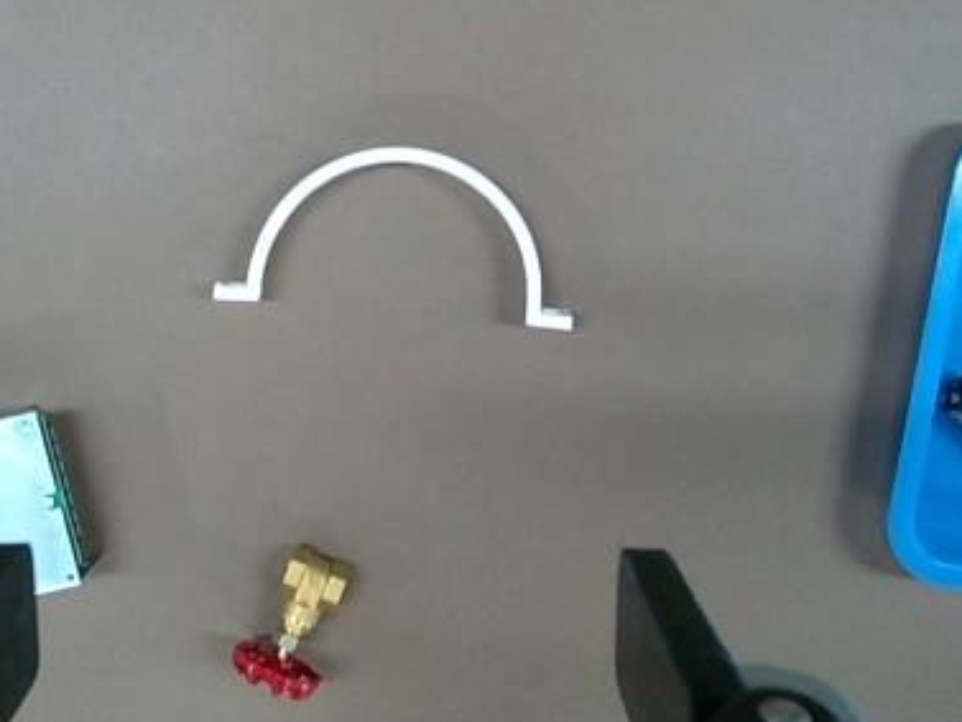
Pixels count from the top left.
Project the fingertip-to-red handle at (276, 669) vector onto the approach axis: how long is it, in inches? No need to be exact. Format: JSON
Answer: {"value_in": 14}
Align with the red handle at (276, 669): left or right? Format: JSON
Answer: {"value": "left"}
